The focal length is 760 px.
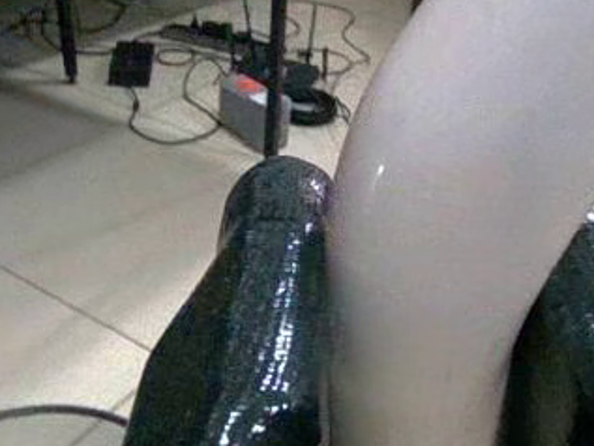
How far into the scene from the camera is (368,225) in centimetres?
6.7

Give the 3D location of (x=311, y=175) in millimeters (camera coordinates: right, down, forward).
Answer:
(2, -6, 85)

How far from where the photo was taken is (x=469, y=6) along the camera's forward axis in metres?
0.059

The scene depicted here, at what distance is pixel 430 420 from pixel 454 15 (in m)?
0.038

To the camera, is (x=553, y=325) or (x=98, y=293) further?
(x=98, y=293)

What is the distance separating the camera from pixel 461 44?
59 millimetres

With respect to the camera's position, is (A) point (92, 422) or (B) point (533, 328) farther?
(A) point (92, 422)

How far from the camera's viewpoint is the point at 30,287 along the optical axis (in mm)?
1027

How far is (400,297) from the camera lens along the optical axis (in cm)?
6.7

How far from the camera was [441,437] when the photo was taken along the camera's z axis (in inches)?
2.93

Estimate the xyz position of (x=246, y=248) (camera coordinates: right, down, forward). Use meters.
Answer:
(-0.005, 0.002, 0.071)

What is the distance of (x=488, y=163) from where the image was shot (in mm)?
60

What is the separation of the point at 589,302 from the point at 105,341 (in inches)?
36.81

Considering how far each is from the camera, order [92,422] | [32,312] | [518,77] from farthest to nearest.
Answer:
[32,312], [92,422], [518,77]

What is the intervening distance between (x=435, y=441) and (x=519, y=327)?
1.4 centimetres

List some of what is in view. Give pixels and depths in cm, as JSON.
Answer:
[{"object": "pale dustpan handle", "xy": [533, 135], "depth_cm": 5.8}]

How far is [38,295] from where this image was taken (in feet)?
3.329
